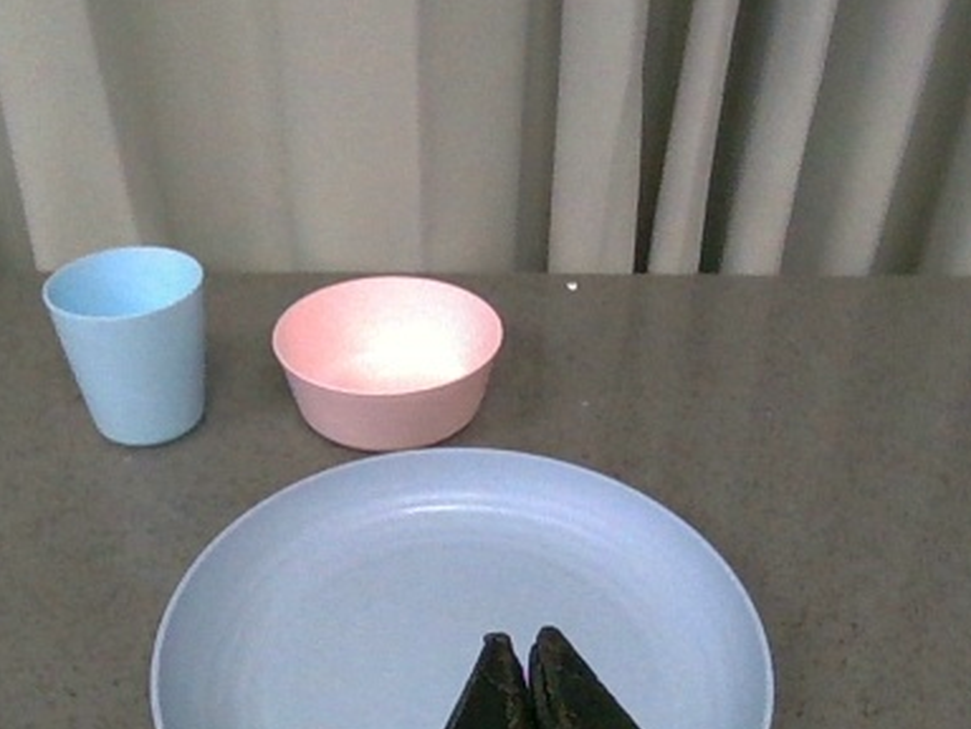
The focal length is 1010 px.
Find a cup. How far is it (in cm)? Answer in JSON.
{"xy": [132, 363], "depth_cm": 48.5}
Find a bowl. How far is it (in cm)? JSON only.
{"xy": [385, 358], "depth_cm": 58.0}
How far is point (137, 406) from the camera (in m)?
0.505
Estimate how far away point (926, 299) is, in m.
0.668
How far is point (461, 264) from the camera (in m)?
0.694
